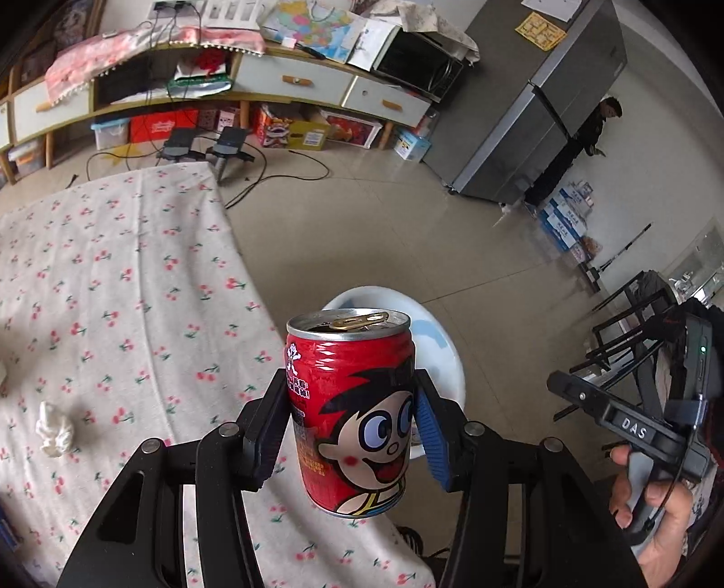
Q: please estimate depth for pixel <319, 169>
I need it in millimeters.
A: 1016 millimeters
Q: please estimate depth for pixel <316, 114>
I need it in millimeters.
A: 1029 millimeters
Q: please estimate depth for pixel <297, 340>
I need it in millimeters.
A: 90 millimeters
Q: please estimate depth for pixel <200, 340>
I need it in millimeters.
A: 195 millimeters
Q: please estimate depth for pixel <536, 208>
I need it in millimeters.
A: 2429 millimeters
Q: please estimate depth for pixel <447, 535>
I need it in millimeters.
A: 470 millimeters
